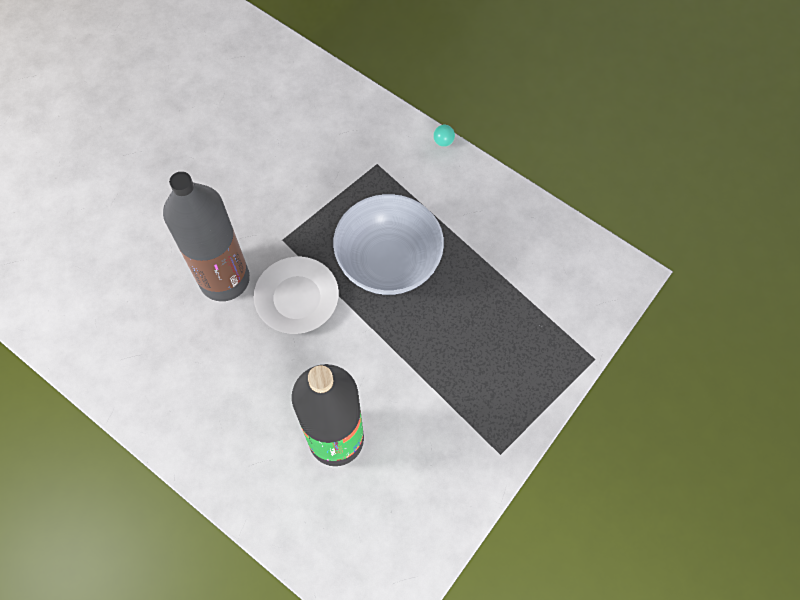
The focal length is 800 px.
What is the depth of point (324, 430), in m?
1.037
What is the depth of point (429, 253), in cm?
136.5
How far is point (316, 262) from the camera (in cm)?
136.4
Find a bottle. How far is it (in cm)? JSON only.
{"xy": [205, 238], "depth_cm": 115.3}
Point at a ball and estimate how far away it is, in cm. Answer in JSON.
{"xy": [444, 135], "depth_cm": 144.8}
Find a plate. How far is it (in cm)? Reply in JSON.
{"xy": [296, 295], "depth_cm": 135.2}
